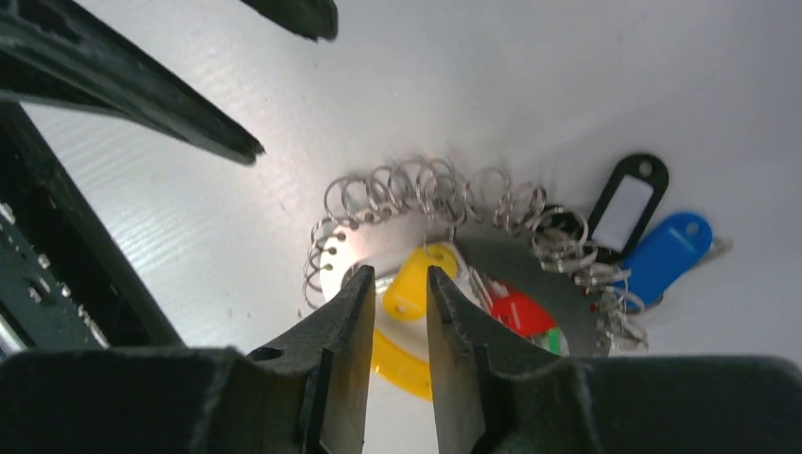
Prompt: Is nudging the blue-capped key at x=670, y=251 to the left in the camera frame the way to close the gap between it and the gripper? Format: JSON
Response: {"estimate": "yes"}

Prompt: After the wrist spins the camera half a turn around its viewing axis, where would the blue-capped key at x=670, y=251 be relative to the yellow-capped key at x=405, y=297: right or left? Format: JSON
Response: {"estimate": "left"}

